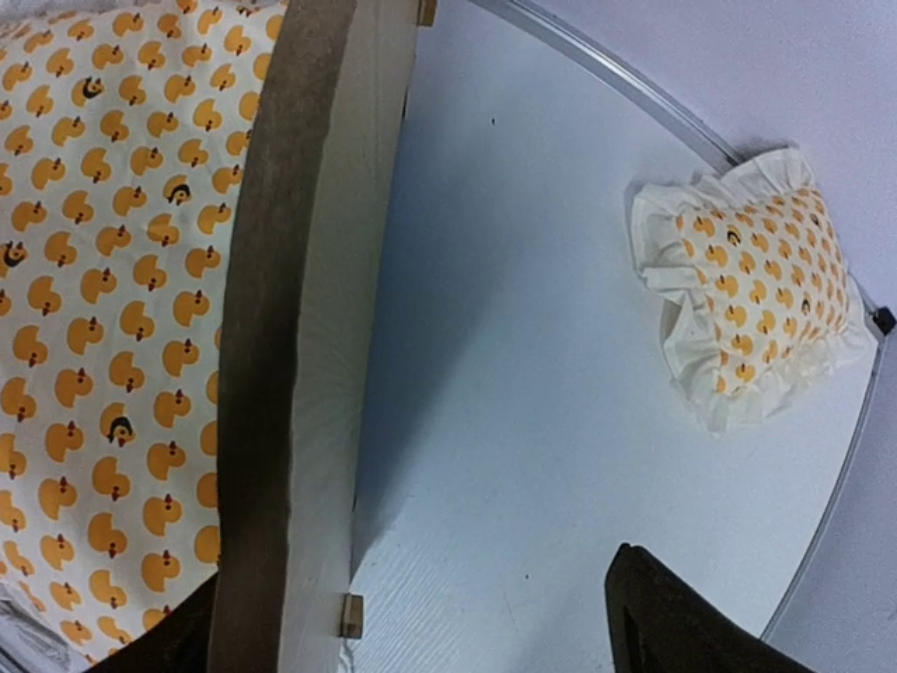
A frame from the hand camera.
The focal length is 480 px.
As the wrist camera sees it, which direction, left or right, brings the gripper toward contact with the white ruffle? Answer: right
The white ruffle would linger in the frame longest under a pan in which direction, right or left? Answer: right
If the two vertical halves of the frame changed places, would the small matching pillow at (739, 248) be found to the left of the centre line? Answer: yes
